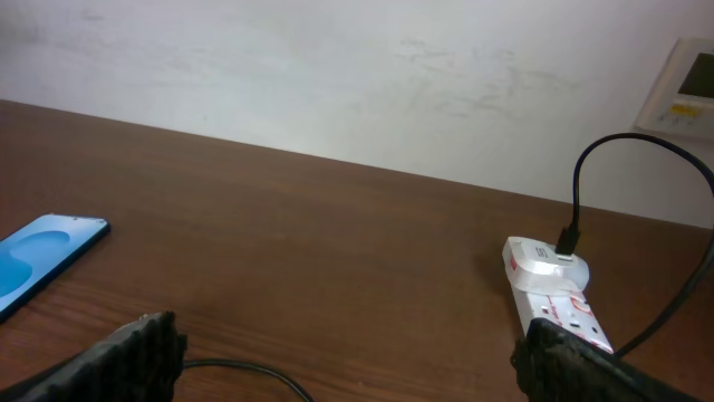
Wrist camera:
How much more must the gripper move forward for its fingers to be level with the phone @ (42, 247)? 8.6 inches
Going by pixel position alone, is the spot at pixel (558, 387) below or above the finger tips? below
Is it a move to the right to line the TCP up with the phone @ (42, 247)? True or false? false
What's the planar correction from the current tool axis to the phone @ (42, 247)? left by 11.7 inches, down by 4.4 inches
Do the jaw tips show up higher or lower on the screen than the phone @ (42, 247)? lower
